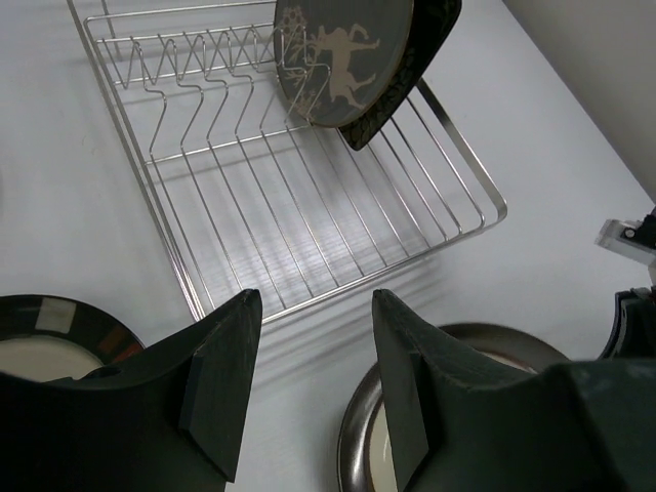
| depth to the white deer near 343,56 (cm) | 42 |
| estimated depth of the dark rectangular plate near 425,46 (cm) | 35 |
| the surface at 431,470 distance from viewpoint (cm) | 7 |
| Distance (the surface at 400,304, the white deer near 343,56) (cm) | 37 |
| the surface at 406,155 depth value (cm) | 53 |
